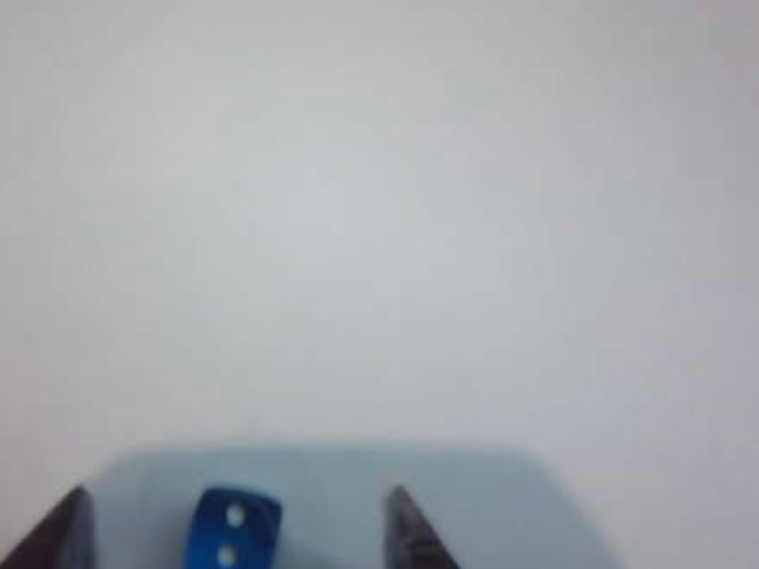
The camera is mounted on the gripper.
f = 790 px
distance from fingertips to the blue cube: 1.1cm
